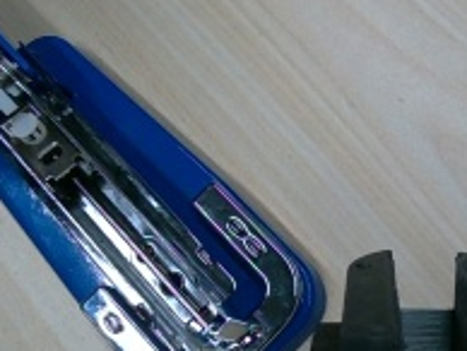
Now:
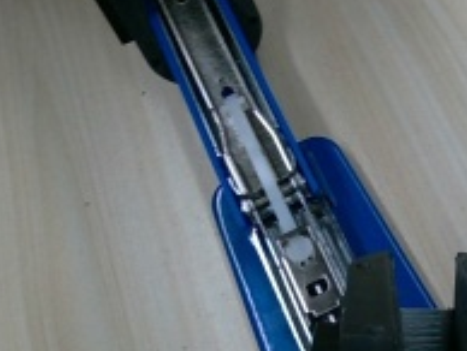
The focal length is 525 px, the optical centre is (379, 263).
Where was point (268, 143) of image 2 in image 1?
out of view
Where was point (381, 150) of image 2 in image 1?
[117, 40]
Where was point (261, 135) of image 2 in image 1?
out of view
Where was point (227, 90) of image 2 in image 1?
out of view
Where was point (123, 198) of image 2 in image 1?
out of view
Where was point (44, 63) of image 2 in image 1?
out of view
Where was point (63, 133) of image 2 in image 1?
out of view
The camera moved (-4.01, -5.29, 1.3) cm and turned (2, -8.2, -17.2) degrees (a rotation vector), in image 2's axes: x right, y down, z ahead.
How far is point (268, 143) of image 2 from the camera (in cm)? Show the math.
In image 1: out of view, so can't triangulate
Depth ≈ 15.4 cm
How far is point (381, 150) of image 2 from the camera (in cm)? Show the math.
In image 1: (117, 40)
Lens distortion: small
Without the rotation = (117, 40) rotated by (-2, 8.2, 17.2) degrees = (276, 19)
Shift in y = 19 − 150 = -131 px
Pixels from centre = 19 − 263 = -244 px
Depth = (focal length × move down − pixels from centre × move ahead) ÷ shift = (525 × (-5.29) − (-244) × 1.3) ÷ (-131) = (-2777.25 − (-317.2)) ÷ (-131) = -2460.05 ÷ (-131) = 18.8 cm
